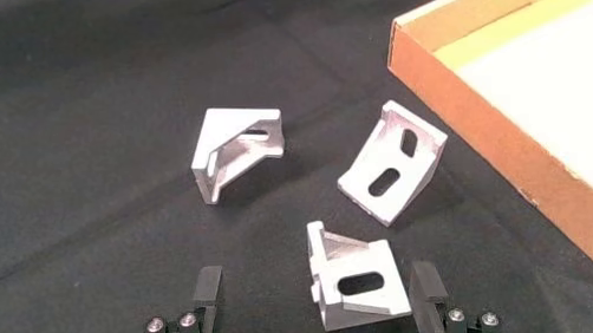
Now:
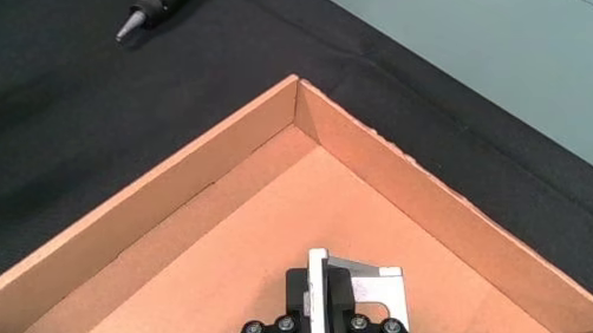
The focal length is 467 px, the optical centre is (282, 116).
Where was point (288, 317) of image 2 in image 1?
on the gripper
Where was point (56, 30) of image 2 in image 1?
out of view
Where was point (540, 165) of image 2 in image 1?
out of view
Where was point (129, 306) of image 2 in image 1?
[482, 60]
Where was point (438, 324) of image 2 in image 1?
out of view
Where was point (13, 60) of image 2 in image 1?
out of view
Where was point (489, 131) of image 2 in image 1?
out of view
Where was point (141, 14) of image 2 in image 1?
out of view
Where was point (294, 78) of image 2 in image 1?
out of view
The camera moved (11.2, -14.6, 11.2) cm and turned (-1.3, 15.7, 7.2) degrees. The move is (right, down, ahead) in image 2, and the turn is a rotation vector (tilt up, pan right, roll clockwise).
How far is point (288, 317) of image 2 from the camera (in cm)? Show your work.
Same point in image 1: it moves with the camera, so can't triangulate
Depth ≈ 13.8 cm
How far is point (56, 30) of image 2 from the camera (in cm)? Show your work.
Same point in image 1: out of view, so can't triangulate
Depth ≈ 33.5 cm
